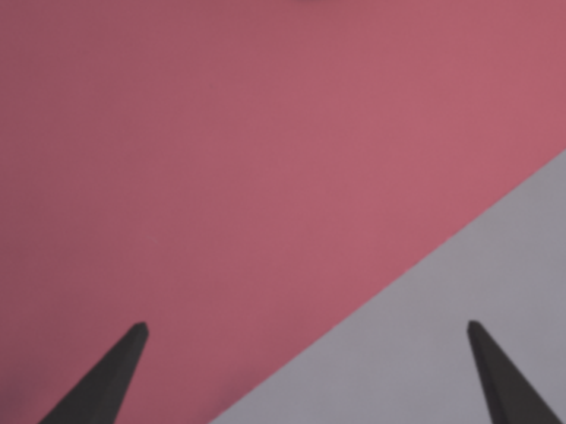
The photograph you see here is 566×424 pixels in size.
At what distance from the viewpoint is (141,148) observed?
309 mm

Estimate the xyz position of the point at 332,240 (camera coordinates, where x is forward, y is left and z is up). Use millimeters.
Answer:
(305, -34, -18)

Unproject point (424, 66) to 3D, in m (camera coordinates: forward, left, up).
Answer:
(0.298, -0.097, 0.099)

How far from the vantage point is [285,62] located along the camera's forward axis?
0.302m

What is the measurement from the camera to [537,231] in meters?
1.092

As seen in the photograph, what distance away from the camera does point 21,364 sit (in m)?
0.318

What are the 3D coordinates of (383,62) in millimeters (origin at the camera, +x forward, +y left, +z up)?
(299, -69, 102)

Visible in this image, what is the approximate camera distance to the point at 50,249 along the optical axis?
0.314 metres

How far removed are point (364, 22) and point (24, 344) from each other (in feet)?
0.997

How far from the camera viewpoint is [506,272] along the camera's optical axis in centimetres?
110.0

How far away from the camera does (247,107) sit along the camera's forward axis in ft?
1.000

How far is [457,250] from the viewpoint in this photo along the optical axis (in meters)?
1.104

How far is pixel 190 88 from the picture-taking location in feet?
1.004
